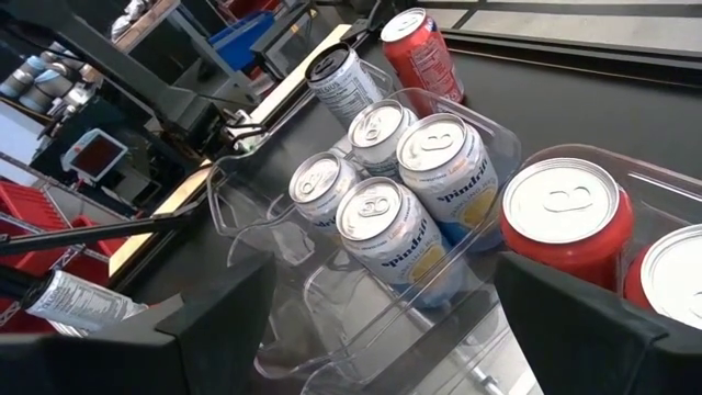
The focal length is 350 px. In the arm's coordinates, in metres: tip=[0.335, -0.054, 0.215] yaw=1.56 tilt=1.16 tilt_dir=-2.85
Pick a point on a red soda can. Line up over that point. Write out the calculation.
Red soda can: pixel (664, 275)
Where the gripper would land: (542, 394)
Gap right in the picture ~ 0.078 m
Gap up in the picture ~ 0.015 m
Picture right, in the arm's axes = (cos(yaw), sin(yaw)) = (cos(1.56), sin(1.56)) = (0.011, 1.000)
Picture up, in the arm's axes = (-sin(yaw), cos(yaw)) = (-1.000, 0.011)
Move = gap right * picture right + gap up * picture up = 0.078 * (0.011, 1.000) + 0.015 * (-1.000, 0.011) = (-0.014, 0.078) m
New position = tip + move = (0.335, -0.054) + (-0.014, 0.078) = (0.321, 0.024) m
Length of the move = sqrt((-0.014)**2 + 0.078**2) = 0.079 m
Already lined up (within 0.02 m)? 0.079 >= 0.02, so no
